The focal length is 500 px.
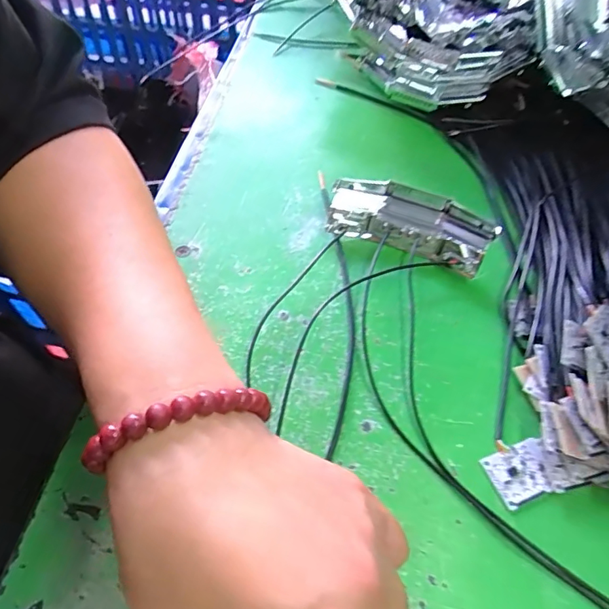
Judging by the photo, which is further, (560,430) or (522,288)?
(522,288)

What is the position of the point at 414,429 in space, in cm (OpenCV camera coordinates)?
(5.4, 6.2, 24.8)

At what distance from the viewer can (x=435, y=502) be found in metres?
0.228

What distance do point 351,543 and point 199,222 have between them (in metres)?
0.227

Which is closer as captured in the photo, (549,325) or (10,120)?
(10,120)

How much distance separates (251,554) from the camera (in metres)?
0.138

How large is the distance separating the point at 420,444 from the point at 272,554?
0.122 metres

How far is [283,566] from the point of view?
0.139m

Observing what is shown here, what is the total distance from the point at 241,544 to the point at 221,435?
0.034 m

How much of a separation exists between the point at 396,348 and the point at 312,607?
0.515ft

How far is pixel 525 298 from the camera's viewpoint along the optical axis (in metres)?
0.294

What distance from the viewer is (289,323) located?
11.05 inches

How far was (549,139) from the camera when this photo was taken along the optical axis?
374mm

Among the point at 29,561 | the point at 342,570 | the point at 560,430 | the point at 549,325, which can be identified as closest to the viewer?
the point at 342,570

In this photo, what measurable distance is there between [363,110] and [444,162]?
84 millimetres

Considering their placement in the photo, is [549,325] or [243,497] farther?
[549,325]

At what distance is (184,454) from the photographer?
0.152 meters

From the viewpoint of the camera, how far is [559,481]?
0.233m

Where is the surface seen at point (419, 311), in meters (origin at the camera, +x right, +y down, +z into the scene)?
(0.066, 0.004, 0.287)

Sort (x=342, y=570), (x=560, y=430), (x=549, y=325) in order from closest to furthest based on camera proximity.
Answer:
(x=342, y=570), (x=560, y=430), (x=549, y=325)

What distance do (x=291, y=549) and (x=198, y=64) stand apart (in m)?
0.596

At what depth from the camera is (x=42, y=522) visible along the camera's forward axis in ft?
0.712

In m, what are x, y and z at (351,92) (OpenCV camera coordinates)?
(0.039, -0.176, 0.414)
